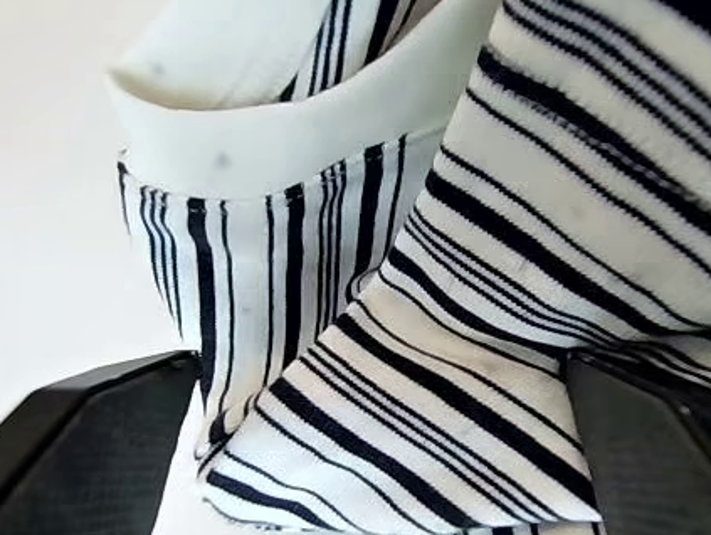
Operator: depth check: the spot at pixel (209, 229) beyond the spot at pixel (123, 451)?
Robot: Yes.
Operator: please estimate depth for the spot at pixel (232, 61)
Robot: 9.4 cm.
Operator: Distance of the spot at pixel (284, 439) from the lens?
Robot: 9.9 cm.
Operator: Distance, the spot at pixel (310, 143) to the spot at pixel (123, 451)?
Robot: 6.1 cm.
Operator: What depth does the camera see the spot at pixel (419, 212) at?
Robot: 9.3 cm.
